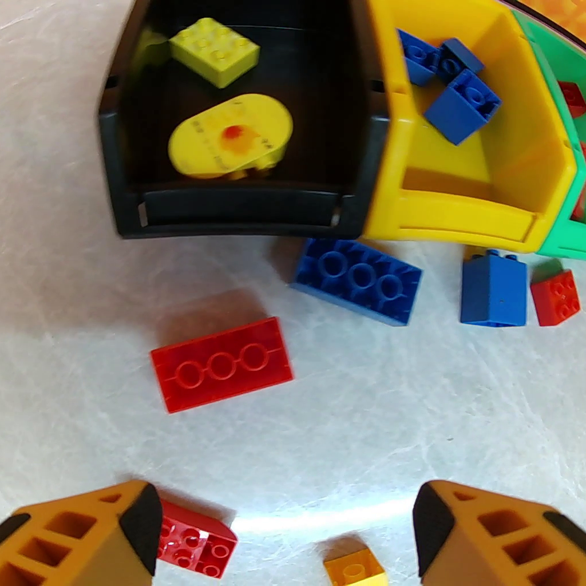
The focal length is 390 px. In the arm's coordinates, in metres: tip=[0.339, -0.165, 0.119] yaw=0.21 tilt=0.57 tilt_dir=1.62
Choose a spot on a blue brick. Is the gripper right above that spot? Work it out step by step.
Blue brick: at (347, 273)
Going straight down, the gripper lands at: (237, 409)
Gap right in the image ~ 0.055 m
Gap up in the image ~ 0.070 m
Image right, in the arm's axes = (cos(yaw), sin(yaw)) = (cos(0.21), sin(0.21)) = (0.978, 0.208)
Image up, in the arm's axes = (-sin(yaw), cos(yaw)) = (-0.208, 0.978)
Move = gap right * image right + gap up * image up = 0.055 * (0.978, 0.208) + 0.070 * (-0.208, 0.978) = (0.039, 0.080) m
Goal = tip + move = (0.339, -0.165) + (0.039, 0.080) = (0.378, -0.085) m
Length of the move = sqrt(0.039**2 + 0.080**2) = 0.089 m
Lined up (within 0.02 m)? 0.089 >= 0.02, so no
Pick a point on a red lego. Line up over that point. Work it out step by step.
Red lego: at (245, 359)
Going straight down, the gripper lands at: (237, 409)
Gap right in the image ~ 0.004 m
Gap up in the image ~ 0.029 m
Image right, in the arm's axes = (cos(yaw), sin(yaw)) = (cos(0.21), sin(0.21)) = (0.978, 0.208)
Image up, in the arm's axes = (-sin(yaw), cos(yaw)) = (-0.208, 0.978)
Move = gap right * image right + gap up * image up = 0.004 * (0.978, 0.208) + 0.029 * (-0.208, 0.978) = (-0.002, 0.029) m
Goal = tip + move = (0.339, -0.165) + (-0.002, 0.029) = (0.337, -0.136) m
Length of the move = sqrt((-0.002)**2 + 0.029**2) = 0.029 m
Lined up before the move (within 0.02 m)? 0.029 >= 0.02, so no
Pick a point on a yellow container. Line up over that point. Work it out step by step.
Yellow container: at (497, 190)
Going straight down, the gripper lands at: (237, 409)
Gap right in the image ~ 0.171 m
Gap up in the image ~ 0.135 m
Image right, in the arm's axes = (cos(yaw), sin(yaw)) = (cos(0.21), sin(0.21)) = (0.978, 0.208)
Image up, in the arm's axes = (-sin(yaw), cos(yaw)) = (-0.208, 0.978)
Move = gap right * image right + gap up * image up = 0.171 * (0.978, 0.208) + 0.135 * (-0.208, 0.978) = (0.139, 0.168) m
Goal = tip + move = (0.339, -0.165) + (0.139, 0.168) = (0.478, 0.003) m
Length of the move = sqrt(0.139**2 + 0.168**2) = 0.218 m
Lined up before the move (within 0.02 m)? 0.218 >= 0.02, so no
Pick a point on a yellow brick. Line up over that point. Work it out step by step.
Yellow brick: at (207, 47)
Going straight down, the gripper lands at: (237, 409)
Gap right in the image ~ -0.024 m
Gap up in the image ~ 0.212 m
Image right, in the arm's axes = (cos(yaw), sin(yaw)) = (cos(0.21), sin(0.21)) = (0.978, 0.208)
Image up, in the arm's axes = (-sin(yaw), cos(yaw)) = (-0.208, 0.978)
Move = gap right * image right + gap up * image up = -0.024 * (0.978, 0.208) + 0.212 * (-0.208, 0.978) = (-0.068, 0.202) m
Goal = tip + move = (0.339, -0.165) + (-0.068, 0.202) = (0.271, 0.037) m
Length of the move = sqrt((-0.068)**2 + 0.202**2) = 0.213 m
Lined up before the move (within 0.02 m)? 0.213 >= 0.02, so no
